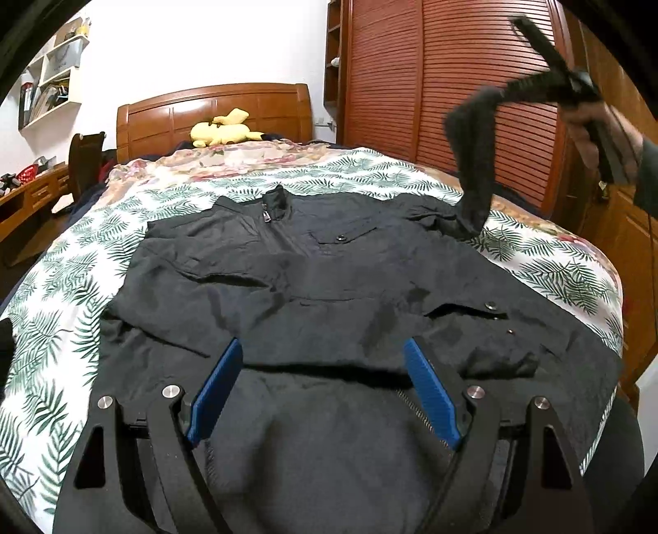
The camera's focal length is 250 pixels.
Query: What's the camera's distance to pixel (316, 370)?
Result: 175 mm
Query: I'm trying to figure out how much farther back the yellow toy located at (224, 131) is than the black jacket located at (329, 287). Any idea?
Result: 973 mm
Query: From where this photo was taken, how far away is pixel (476, 87)?
Result: 583 mm
Query: Find the depth of pixel (226, 139).
Result: 1237 mm
Query: Depth reading at pixel (143, 211)?
Result: 514 mm
Query: What's the depth of pixel (463, 392) in this frame?
Result: 70 mm
Query: What is the direct line distance between the black jacket located at (329, 287) and pixel (143, 211)?
Result: 556 mm
